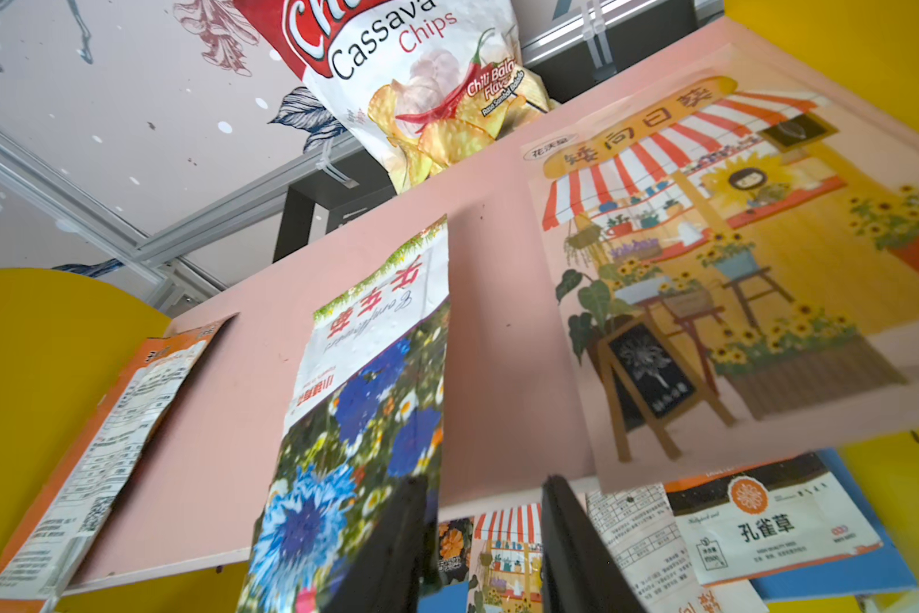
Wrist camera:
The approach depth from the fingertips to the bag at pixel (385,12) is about 0.244 metres.
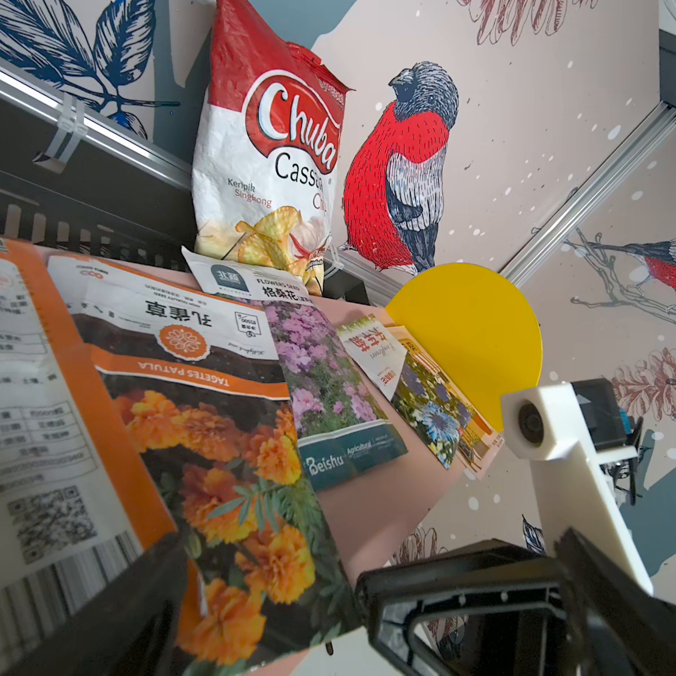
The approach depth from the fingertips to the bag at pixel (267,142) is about 0.258 metres.
